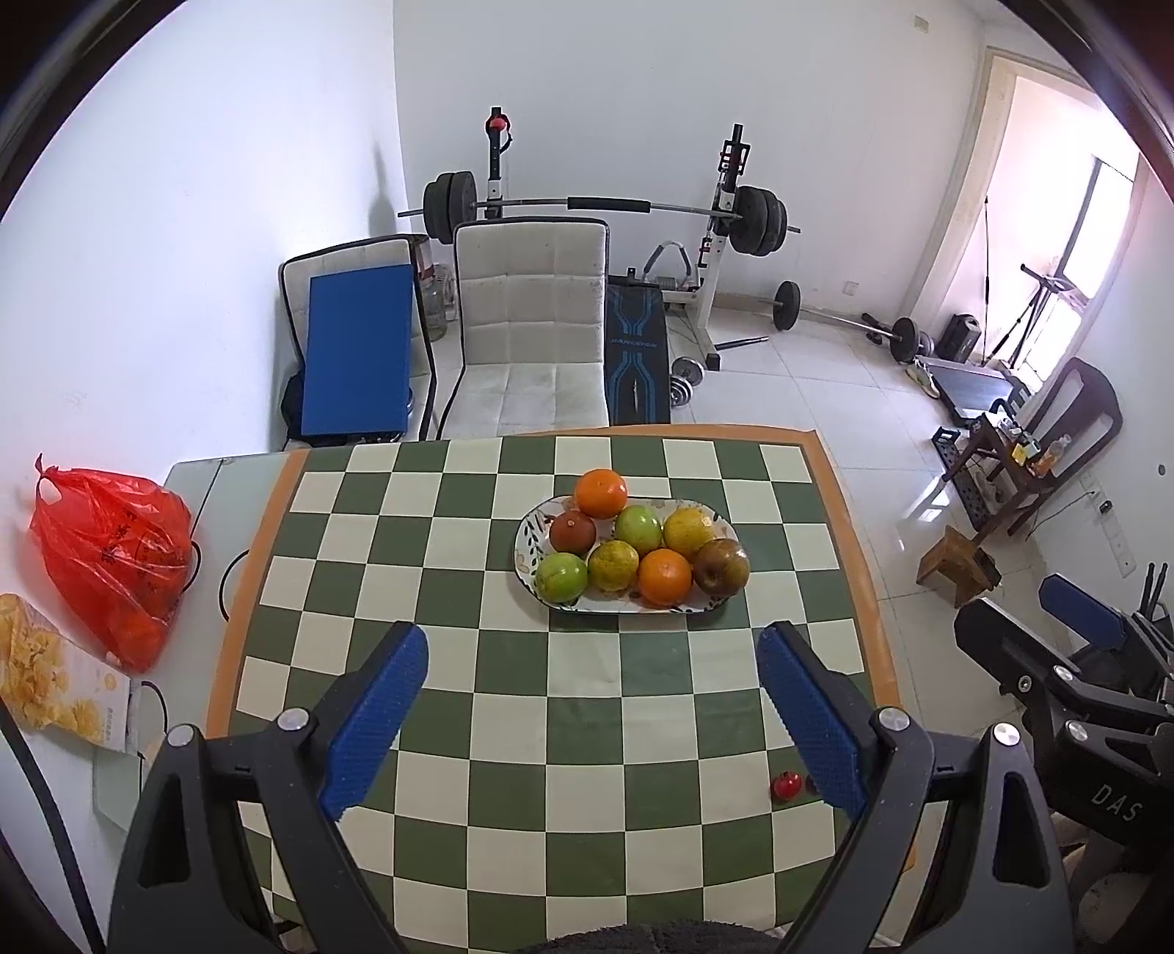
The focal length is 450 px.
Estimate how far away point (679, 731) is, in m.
0.436
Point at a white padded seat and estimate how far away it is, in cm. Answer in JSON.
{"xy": [532, 279], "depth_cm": 108.7}
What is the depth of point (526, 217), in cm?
100.2
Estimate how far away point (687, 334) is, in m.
2.193
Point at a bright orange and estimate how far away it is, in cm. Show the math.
Position in the image: (601, 492)
Edge pixels: (574, 493), (626, 493)
Size in pixels = 626 - 574 = 52 px
Actual size ~ 6.3 cm
Distance from the camera = focal length * actual size / size in pixels = 450 * 6.3 / 52 = 54.5 cm
